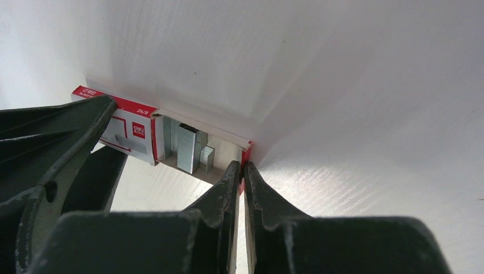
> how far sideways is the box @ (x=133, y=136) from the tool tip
Left by 2.8 inches
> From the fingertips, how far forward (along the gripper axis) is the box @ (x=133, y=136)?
0.8 inches
